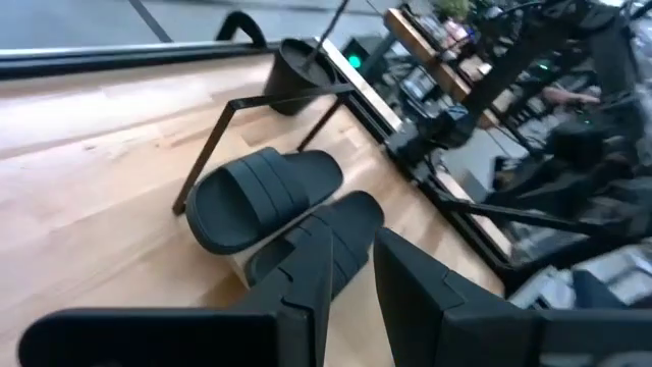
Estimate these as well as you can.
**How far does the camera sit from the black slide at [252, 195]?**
I'd say 35.3 cm.

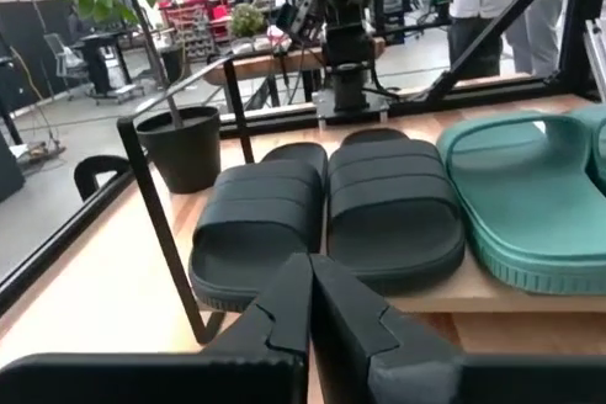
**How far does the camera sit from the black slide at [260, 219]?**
I'd say 28.0 cm.

